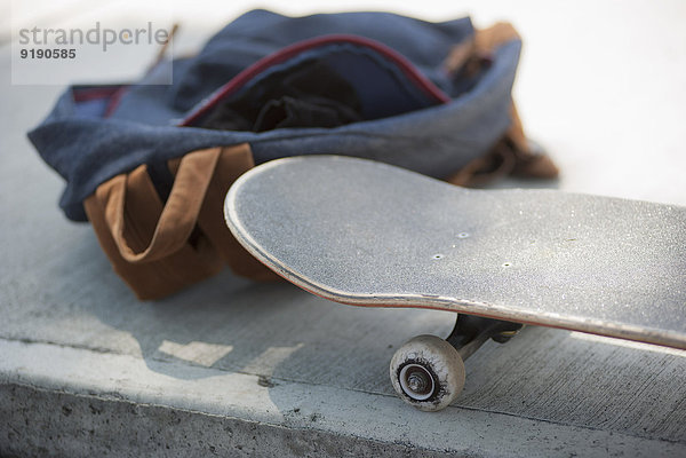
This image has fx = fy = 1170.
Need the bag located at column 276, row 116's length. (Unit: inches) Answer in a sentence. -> In the real world, the longest dimension of the bag located at column 276, row 116 is about 16.8 in.
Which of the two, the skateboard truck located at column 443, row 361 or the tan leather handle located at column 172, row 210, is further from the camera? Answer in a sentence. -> Of the skateboard truck located at column 443, row 361 and the tan leather handle located at column 172, row 210, the camera is farther from the tan leather handle.
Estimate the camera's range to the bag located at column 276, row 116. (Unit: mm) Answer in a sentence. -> The range from the camera to the bag located at column 276, row 116 is 1047 mm.
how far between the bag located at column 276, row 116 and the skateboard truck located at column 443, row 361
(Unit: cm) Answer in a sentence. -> As the crow flies, the bag located at column 276, row 116 to the skateboard truck located at column 443, row 361 is 32.1 cm.
